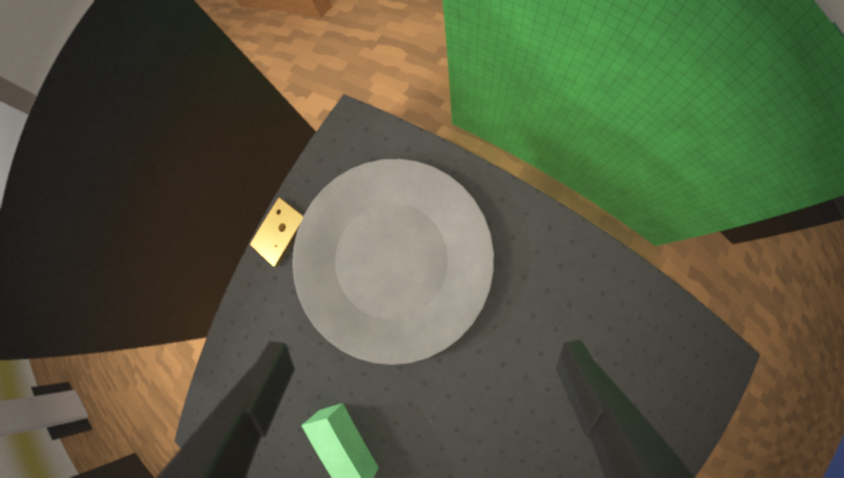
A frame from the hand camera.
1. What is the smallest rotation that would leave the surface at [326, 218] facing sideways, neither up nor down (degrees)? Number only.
67
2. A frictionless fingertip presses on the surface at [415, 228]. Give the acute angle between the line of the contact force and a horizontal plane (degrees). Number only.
90
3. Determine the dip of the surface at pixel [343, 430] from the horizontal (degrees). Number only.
90
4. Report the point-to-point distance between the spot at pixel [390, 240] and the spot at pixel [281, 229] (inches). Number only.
7
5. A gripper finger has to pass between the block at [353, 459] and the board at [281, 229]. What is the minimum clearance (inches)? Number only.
8
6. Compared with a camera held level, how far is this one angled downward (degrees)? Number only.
80
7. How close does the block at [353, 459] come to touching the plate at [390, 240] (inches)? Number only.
3
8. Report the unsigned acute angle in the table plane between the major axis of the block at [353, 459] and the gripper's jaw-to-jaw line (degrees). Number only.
65
